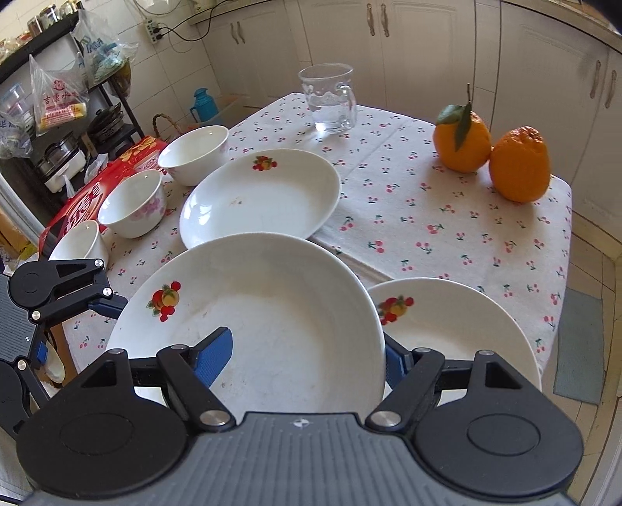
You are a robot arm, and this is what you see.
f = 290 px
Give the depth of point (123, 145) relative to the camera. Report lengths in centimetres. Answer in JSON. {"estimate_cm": 133}
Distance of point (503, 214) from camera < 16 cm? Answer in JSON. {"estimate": false}
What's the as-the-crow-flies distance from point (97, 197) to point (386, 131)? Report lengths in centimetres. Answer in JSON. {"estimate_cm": 62}
